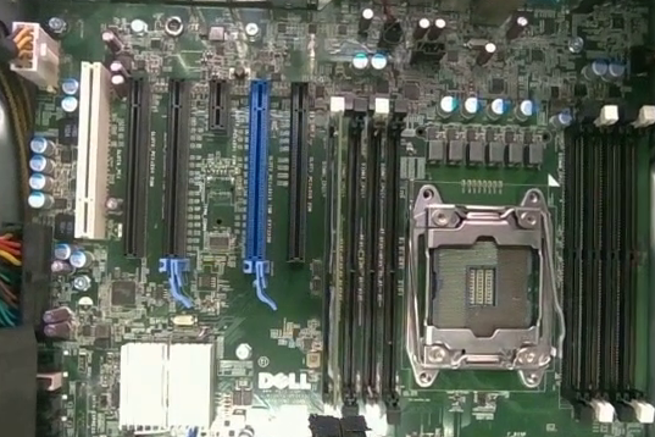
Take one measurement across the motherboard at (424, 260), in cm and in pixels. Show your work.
Real size ≈ 30.5 cm
Edges: (51, 267), (644, 256)
Size in pixels = √((644 - 51)² + (267 - 256)²) = 593 px
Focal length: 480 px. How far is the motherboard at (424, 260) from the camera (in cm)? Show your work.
Depth = focal length · real size / size in pixels = 480 · 30.5 / 593 = 24.7 cm
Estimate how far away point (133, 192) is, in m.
0.242
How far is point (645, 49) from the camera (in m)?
0.255
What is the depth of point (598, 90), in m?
0.256
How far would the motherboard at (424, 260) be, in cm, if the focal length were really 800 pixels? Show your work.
Depth = focal length · real size / size in pixels = 800 · 30.5 / 593 = 41.1 cm
